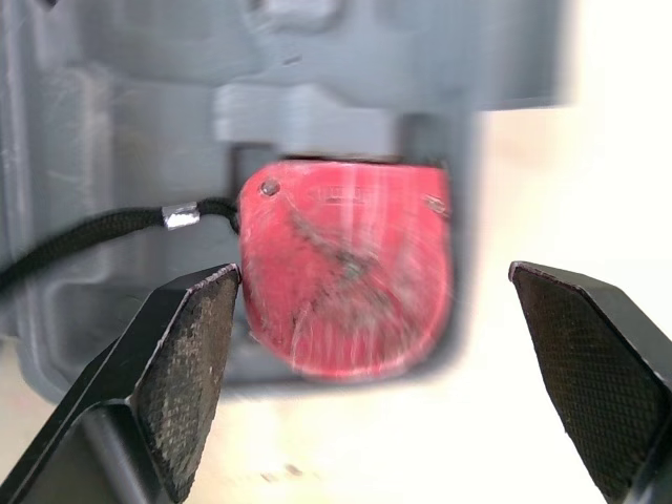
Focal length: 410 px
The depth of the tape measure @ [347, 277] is 101 mm.
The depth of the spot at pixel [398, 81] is 113 mm.
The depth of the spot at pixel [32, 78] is 90 mm.
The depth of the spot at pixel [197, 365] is 73 mm.
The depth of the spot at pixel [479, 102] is 115 mm.
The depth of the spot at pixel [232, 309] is 98 mm.
